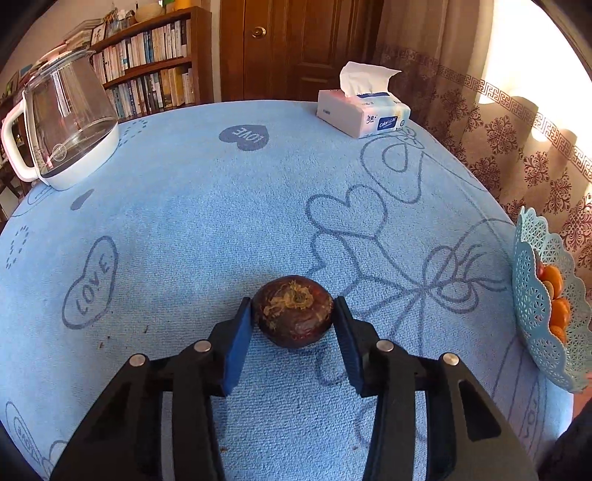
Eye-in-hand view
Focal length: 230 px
In reality, the dark purple mangosteen is 38 millimeters wide.
Straight-line distance, the tissue pack at [365, 111] to the dark purple mangosteen at [293, 311]: 262 millimeters.
Between the tissue pack and the wooden door, the one that lies farther from the camera is the wooden door.
Relative to the camera, the blue tablecloth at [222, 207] sits at a depth of 175 millimeters.
In this image, the depth of the dark purple mangosteen is roughly 103 millimeters.
